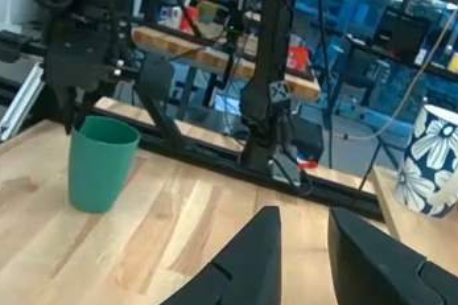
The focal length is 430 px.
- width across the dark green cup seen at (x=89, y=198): 7 centimeters.
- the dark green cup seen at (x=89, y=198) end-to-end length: 12 centimeters.
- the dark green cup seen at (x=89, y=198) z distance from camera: 51 centimeters.
